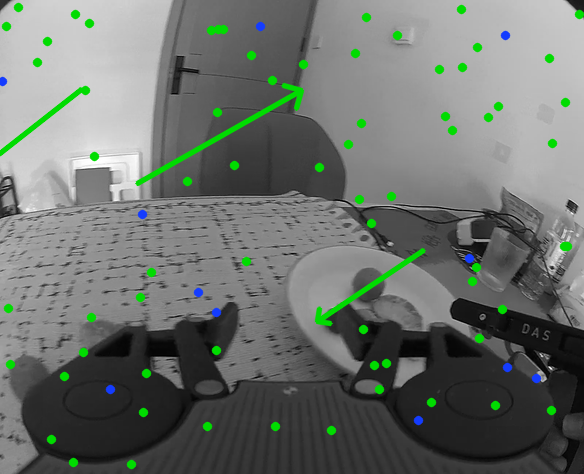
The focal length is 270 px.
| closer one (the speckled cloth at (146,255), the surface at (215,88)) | speckled cloth at (146,255) |
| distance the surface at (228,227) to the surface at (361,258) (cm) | 19.2 |
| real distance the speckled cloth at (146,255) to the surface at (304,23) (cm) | 177.2 |
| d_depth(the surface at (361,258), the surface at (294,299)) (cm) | 9.3 |
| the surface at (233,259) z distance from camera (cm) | 32.8 |
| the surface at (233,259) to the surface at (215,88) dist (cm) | 142.7 |
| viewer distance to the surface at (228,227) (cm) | 38.8 |
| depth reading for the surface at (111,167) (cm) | 129.2 |
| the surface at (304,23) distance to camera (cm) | 131.2 |
